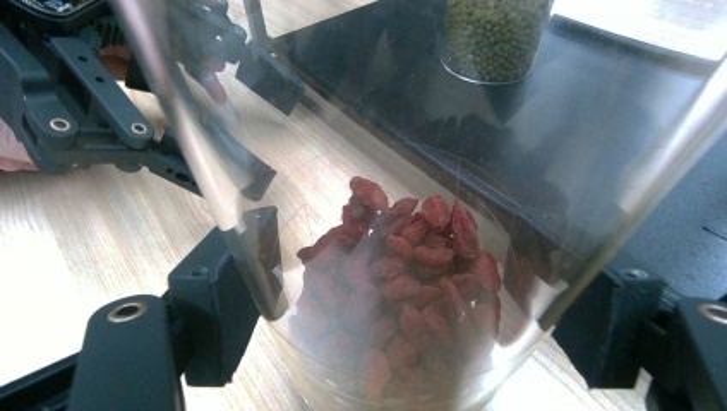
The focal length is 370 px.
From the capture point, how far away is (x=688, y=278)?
0.134 meters

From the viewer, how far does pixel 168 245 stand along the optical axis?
169 millimetres

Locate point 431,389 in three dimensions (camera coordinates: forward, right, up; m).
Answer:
(0.073, 0.013, -0.036)

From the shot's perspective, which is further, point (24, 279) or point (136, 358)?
point (24, 279)

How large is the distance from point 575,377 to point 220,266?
12.4 centimetres

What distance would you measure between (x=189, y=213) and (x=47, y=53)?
81 mm

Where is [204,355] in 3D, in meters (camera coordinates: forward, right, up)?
(0.071, -0.030, -0.029)

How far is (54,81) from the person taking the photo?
11.9 centimetres

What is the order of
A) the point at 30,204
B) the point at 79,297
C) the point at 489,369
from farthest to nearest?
the point at 30,204, the point at 79,297, the point at 489,369

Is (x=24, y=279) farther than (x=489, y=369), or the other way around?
(x=24, y=279)

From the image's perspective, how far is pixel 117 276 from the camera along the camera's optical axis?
15.8 cm

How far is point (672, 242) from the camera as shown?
146mm

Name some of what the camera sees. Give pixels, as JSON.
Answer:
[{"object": "berry jar", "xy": [403, 283]}]

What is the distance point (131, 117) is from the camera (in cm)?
12.8

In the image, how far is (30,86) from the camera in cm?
11.4

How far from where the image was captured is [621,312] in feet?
0.220

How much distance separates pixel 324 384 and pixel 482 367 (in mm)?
34
